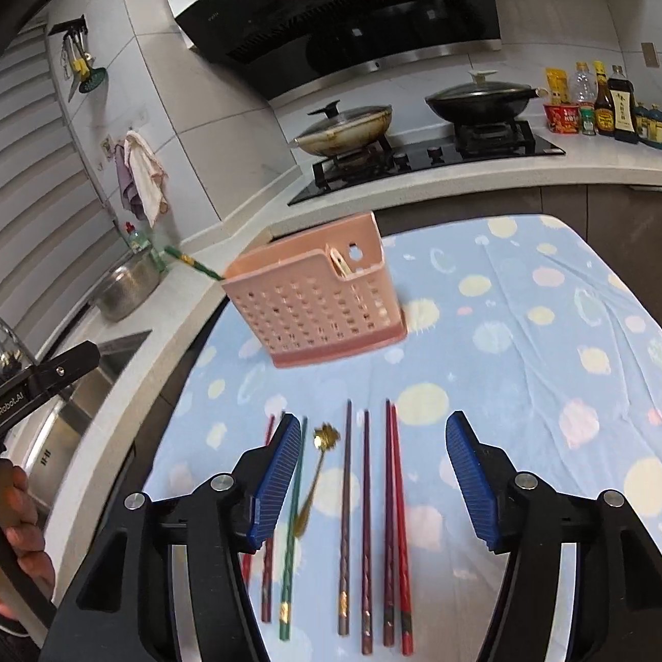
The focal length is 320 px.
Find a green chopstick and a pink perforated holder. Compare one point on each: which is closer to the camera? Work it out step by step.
Green chopstick: pixel (287, 601), depth ≈ 19.4 cm
Pink perforated holder: pixel (310, 313), depth ≈ 35.0 cm
Compare the depths: 19.4 < 35.0
Answer: green chopstick
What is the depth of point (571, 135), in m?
0.705
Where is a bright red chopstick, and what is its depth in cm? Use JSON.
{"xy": [395, 426], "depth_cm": 29.8}
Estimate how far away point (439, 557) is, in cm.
19.8
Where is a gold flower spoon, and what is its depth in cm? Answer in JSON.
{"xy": [327, 437], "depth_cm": 30.2}
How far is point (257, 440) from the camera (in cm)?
33.4
